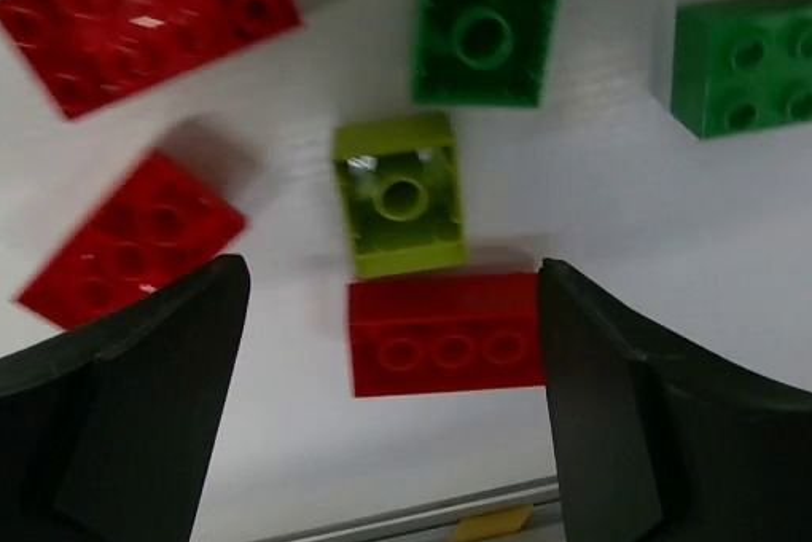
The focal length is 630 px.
1. how far do I still have to push forward to be even with the dark green lego at (750, 53)
Report lengths in centimetres.
around 4.3 cm
2. If the gripper were to line up with the dark green lego at (750, 53), would it shift left or right?
right
